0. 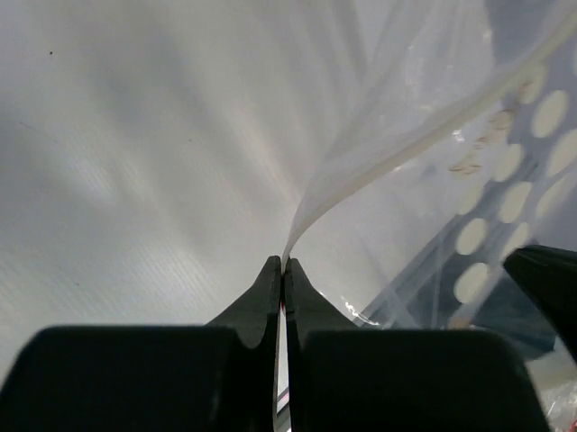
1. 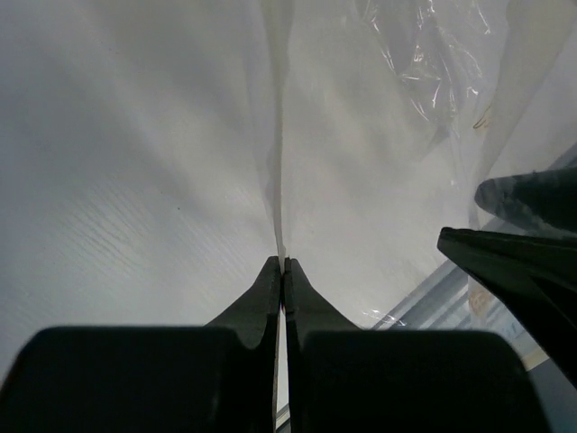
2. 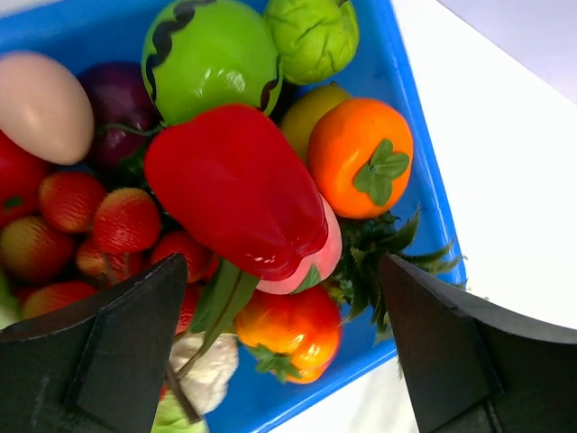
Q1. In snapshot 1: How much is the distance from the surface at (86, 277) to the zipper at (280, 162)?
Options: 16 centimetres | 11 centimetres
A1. 16 centimetres

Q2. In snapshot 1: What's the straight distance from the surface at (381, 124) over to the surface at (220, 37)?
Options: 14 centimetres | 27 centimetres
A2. 14 centimetres

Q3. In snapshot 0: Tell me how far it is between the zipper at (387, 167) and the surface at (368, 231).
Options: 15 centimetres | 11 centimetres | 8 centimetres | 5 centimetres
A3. 8 centimetres

